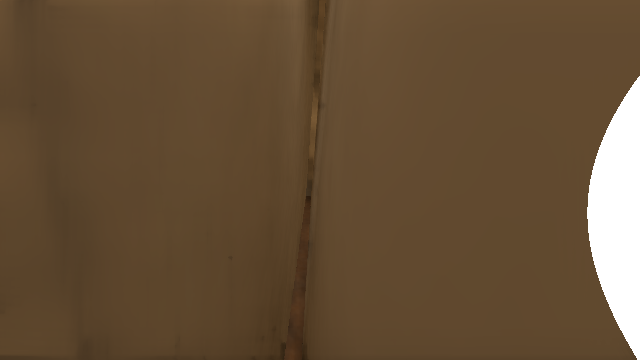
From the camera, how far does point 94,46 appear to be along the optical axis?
0.213 feet

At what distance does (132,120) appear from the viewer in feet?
0.264

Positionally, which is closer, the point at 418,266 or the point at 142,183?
the point at 418,266

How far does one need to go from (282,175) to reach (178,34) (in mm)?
407

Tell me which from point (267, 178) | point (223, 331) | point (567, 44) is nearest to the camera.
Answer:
point (567, 44)

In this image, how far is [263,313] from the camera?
0.388m

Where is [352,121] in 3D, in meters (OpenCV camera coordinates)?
(0.014, -0.025, 0.098)

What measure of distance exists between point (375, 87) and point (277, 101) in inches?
13.26

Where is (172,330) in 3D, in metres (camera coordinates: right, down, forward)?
(-0.074, 0.076, 0.115)

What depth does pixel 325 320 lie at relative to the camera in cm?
14.7

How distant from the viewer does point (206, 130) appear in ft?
0.446

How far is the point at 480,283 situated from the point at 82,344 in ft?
0.345

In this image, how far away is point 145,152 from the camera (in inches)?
3.46

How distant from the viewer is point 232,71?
17.0 centimetres

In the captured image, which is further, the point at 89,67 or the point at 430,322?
the point at 89,67

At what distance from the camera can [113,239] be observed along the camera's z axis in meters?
0.076

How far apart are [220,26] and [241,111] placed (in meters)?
0.065

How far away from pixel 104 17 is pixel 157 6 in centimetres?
2.9

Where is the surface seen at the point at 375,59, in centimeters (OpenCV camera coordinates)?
(1.6, -3.4, 6.5)

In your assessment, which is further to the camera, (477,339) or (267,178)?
(267,178)

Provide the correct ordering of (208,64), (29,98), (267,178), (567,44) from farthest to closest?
(267,178) → (208,64) → (29,98) → (567,44)

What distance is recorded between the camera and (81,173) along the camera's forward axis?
0.210ft
